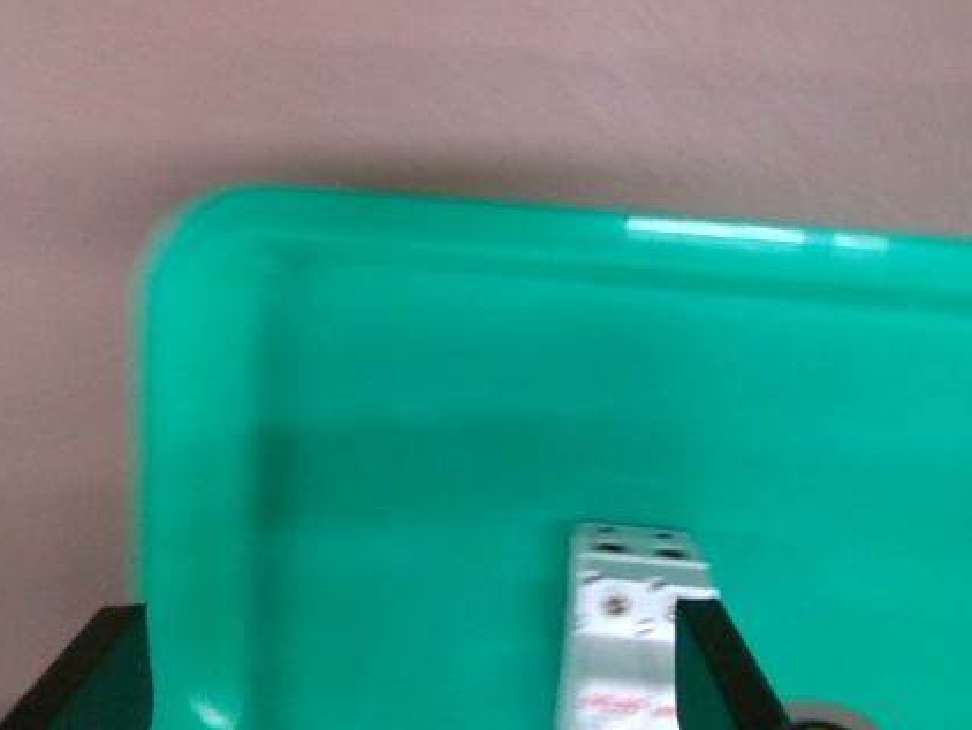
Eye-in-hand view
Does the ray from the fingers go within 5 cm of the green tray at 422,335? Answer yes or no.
yes
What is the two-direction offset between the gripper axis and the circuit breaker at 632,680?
right 0.053 m, then down 0.047 m
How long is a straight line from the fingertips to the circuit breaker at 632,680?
0.091 m
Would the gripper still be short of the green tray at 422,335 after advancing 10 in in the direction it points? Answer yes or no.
no
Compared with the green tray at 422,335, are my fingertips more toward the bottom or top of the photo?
bottom
